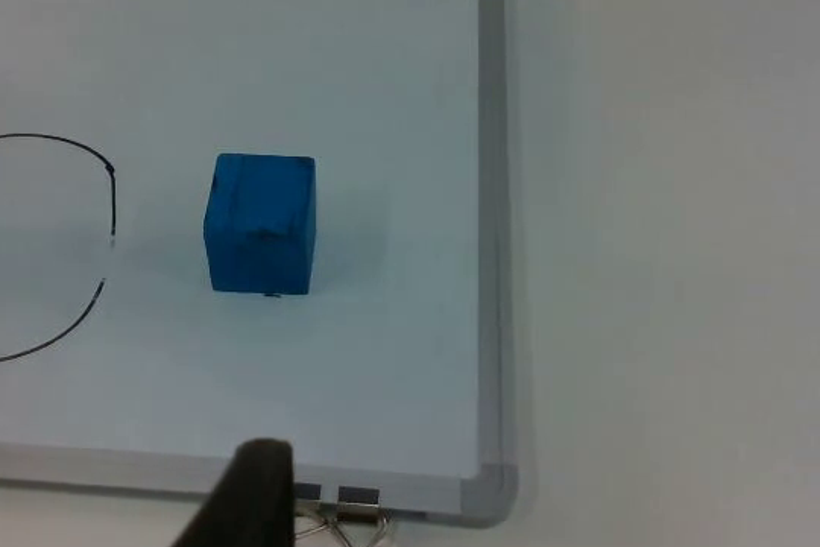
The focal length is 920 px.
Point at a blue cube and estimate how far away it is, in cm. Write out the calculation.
Location: (261, 210)
Endpoints: (256, 292), (263, 155)
Span in the image = sqrt((263 - 256)**2 + (292 - 155)**2) = 137 px
Physical span ~ 6.7 cm
Distance = focal length * physical span / span in the image = 920 * 6.7 / 137 = 45.0 cm
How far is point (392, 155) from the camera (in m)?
0.521
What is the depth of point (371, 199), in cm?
50.0
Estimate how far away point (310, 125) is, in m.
0.539
